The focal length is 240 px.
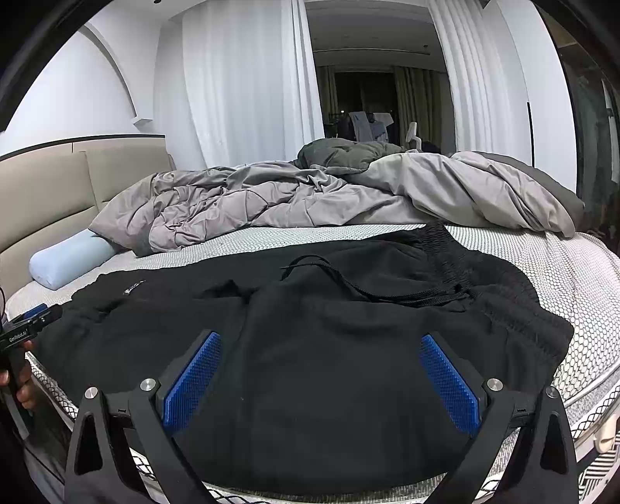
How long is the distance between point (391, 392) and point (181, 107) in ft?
7.104

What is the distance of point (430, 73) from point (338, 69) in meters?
1.322

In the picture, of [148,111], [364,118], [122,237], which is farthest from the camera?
[364,118]

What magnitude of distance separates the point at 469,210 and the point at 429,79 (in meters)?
3.259

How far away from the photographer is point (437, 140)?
2.715 meters

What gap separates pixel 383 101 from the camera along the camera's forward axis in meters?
2.727

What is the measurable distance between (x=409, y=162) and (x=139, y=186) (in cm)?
107.1

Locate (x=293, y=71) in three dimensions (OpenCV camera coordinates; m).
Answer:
(-0.183, -1.343, 1.261)

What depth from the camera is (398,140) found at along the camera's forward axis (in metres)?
2.881

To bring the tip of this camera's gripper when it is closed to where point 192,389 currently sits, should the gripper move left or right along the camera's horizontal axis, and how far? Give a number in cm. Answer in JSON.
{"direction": "left", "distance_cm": 5.0}

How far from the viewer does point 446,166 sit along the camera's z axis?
49.3 centimetres

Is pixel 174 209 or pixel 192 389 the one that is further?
pixel 174 209

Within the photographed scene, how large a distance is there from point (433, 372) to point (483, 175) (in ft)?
1.846

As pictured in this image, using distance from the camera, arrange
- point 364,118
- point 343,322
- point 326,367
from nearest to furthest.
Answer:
point 326,367 → point 343,322 → point 364,118

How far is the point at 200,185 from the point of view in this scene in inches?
34.42

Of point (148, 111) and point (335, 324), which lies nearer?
point (335, 324)

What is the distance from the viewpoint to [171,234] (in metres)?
0.678

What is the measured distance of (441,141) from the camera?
8.854 feet

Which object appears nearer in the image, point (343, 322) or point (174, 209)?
point (343, 322)

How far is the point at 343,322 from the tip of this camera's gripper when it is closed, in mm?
77

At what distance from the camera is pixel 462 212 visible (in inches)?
19.62

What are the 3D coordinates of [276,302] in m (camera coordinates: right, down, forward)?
(-0.041, 0.037, 0.222)

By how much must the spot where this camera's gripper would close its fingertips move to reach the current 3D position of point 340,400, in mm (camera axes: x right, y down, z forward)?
(12, 52, 8)

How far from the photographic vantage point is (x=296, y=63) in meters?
1.230

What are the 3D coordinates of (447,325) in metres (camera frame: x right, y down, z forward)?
(0.101, 0.049, 0.166)

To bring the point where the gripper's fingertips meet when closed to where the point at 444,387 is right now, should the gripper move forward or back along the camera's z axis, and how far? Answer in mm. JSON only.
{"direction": "back", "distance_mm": 51}

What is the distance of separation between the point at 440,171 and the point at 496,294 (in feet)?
1.415
